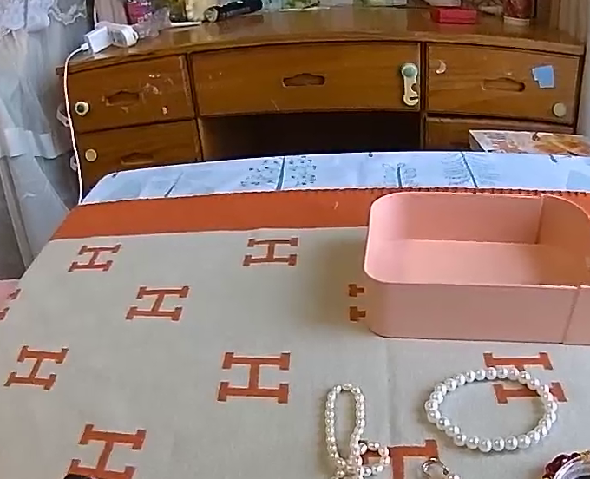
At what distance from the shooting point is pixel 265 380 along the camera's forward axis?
12.95 inches

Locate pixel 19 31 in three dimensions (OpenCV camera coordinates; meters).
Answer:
(-0.702, -0.558, 1.170)

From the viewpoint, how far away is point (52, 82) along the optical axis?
1255mm

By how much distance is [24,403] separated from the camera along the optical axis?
330mm

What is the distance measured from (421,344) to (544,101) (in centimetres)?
88.8

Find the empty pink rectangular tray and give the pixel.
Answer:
[489,281]

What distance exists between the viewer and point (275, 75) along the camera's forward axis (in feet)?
3.63

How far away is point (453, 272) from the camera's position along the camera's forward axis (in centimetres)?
40.5

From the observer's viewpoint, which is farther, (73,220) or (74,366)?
(73,220)

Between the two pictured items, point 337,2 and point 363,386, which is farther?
point 337,2

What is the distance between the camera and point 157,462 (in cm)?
28.1

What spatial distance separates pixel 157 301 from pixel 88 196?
10.51 inches

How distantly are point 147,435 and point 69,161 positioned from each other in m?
1.20

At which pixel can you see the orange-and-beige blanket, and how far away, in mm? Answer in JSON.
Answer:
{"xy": [175, 363], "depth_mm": 352}

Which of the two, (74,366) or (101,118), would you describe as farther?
(101,118)

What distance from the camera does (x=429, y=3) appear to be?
138.7 cm

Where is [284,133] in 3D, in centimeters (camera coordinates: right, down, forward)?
(-2.8, -25.8, 127.4)

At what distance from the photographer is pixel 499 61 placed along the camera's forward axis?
999 mm

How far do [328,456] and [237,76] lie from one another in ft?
3.22
